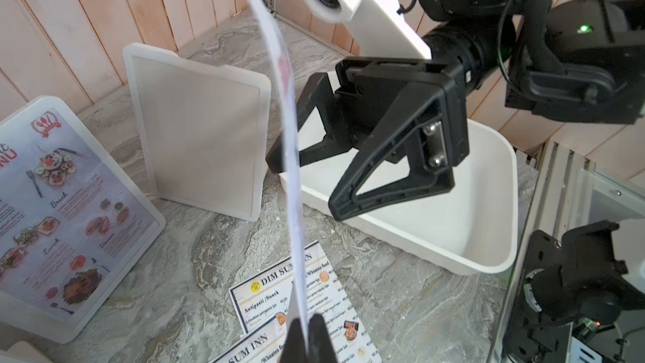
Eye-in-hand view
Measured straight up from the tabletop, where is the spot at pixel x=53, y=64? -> 0.076 m
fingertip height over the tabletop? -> 0.328 m
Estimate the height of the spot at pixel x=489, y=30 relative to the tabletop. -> 0.326 m
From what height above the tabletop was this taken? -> 0.434 m
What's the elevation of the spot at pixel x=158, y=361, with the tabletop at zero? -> 0.000 m
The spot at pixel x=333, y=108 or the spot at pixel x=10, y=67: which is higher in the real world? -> The spot at pixel x=333, y=108
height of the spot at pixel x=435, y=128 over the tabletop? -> 0.318 m
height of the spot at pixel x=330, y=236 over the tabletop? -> 0.000 m
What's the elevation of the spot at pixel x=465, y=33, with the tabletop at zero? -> 0.323 m
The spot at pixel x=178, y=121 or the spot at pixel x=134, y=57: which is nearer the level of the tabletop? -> The spot at pixel x=178, y=121
